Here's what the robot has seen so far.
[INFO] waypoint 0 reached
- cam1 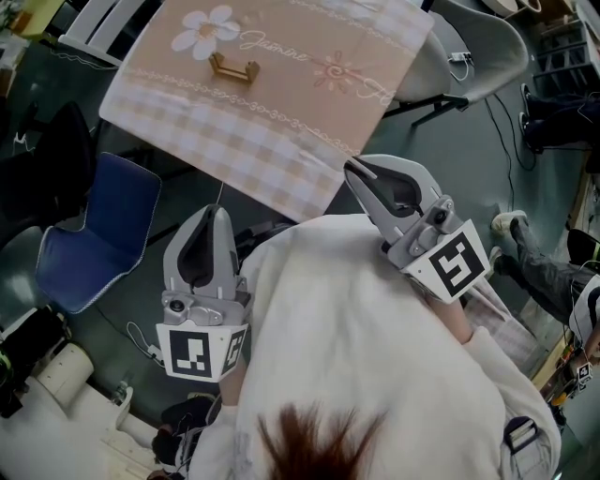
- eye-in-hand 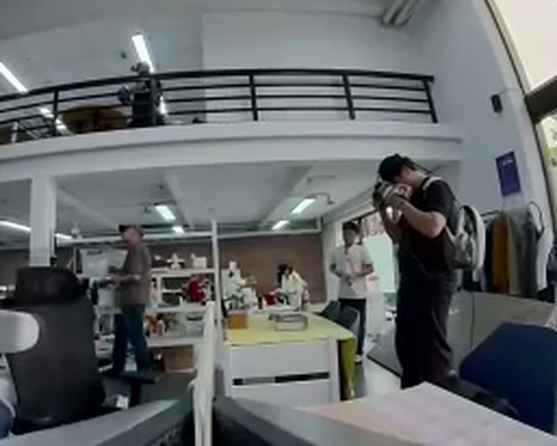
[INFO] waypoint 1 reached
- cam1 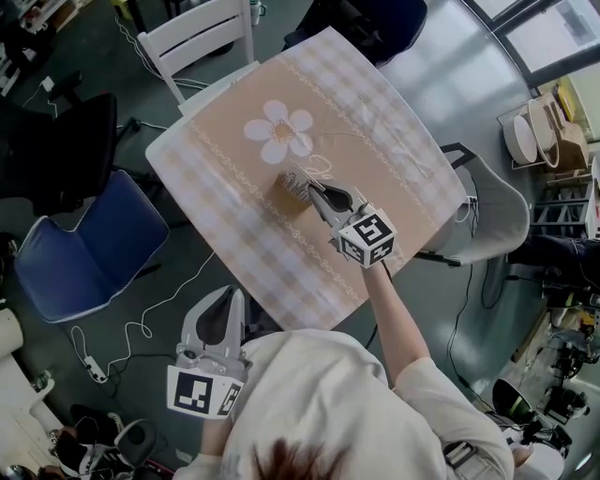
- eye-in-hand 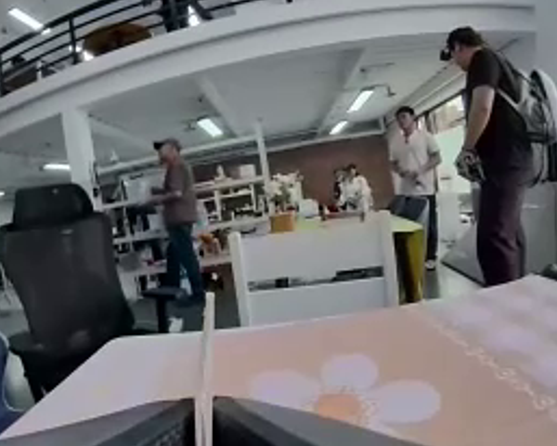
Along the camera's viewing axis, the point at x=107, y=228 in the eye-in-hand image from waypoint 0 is 6.7 m out.
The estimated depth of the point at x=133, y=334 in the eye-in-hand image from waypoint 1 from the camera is 1.3 m.
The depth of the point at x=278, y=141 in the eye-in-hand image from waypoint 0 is 3.8 m.
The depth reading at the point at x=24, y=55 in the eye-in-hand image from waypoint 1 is 3.6 m.
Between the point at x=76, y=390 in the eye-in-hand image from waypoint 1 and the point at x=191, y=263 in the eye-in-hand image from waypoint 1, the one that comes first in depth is the point at x=76, y=390 in the eye-in-hand image from waypoint 1.
